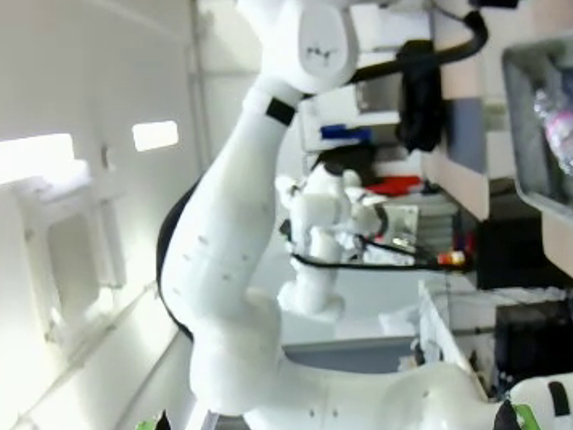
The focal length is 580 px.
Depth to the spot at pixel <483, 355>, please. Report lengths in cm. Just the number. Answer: 301.0
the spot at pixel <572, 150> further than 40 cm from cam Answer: Yes
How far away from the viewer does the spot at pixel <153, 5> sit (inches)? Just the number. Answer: 165.9
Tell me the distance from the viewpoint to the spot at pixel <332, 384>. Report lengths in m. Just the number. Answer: 0.746
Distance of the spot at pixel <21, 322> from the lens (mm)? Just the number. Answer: 2318
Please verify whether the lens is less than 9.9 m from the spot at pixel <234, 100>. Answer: Yes
